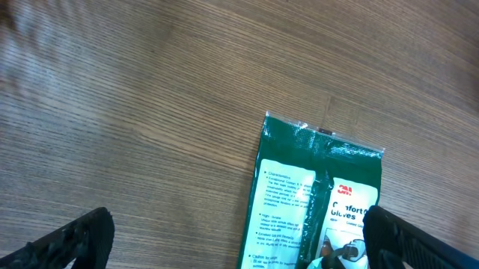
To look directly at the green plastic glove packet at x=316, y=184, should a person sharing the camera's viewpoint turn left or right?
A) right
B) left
A)
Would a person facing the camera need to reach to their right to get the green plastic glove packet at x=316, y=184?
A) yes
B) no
B)
